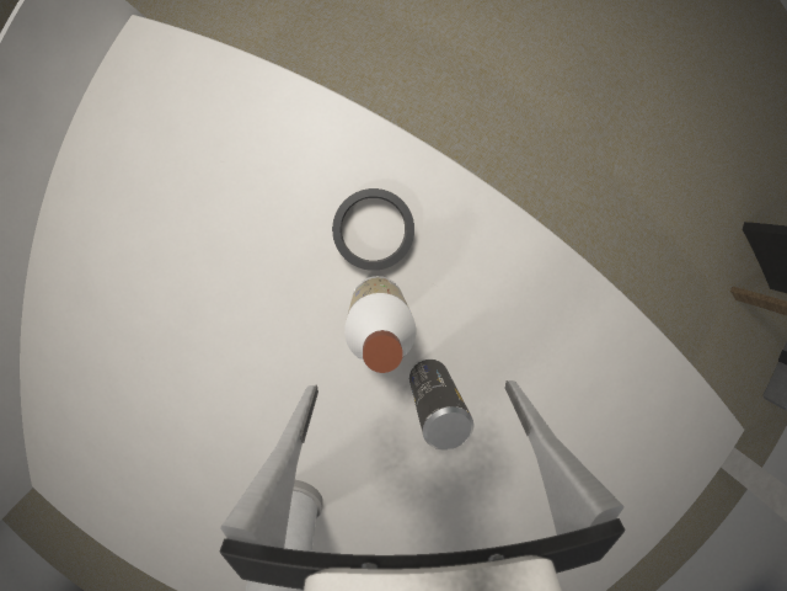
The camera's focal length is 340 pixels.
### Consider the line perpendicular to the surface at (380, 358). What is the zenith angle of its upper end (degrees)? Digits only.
0

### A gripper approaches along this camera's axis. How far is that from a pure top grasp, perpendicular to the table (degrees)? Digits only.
12

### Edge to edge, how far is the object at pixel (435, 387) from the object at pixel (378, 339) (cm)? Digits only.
6.5

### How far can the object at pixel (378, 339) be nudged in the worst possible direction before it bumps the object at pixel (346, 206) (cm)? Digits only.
1.0

